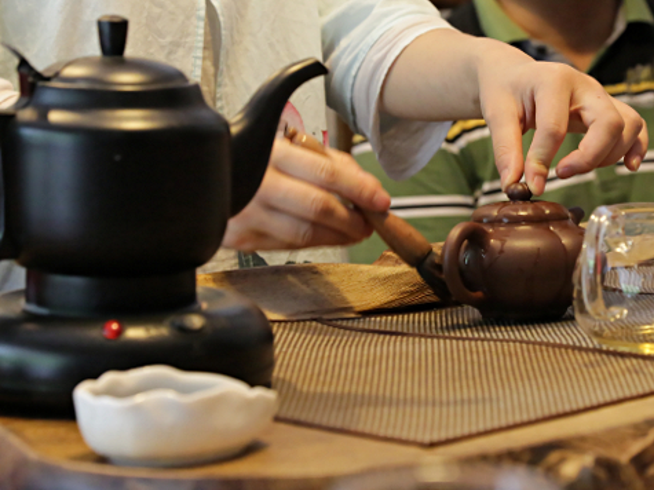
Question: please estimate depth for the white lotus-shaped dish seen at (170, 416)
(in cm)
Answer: 83.2 cm from the camera.

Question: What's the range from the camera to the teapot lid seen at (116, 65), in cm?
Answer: Close to 95.3 cm.

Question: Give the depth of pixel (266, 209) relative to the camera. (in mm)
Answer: About 1086 mm from the camera.

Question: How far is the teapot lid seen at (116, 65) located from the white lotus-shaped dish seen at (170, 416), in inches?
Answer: Straight line: 8.8 in.

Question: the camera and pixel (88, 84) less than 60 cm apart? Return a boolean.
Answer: false

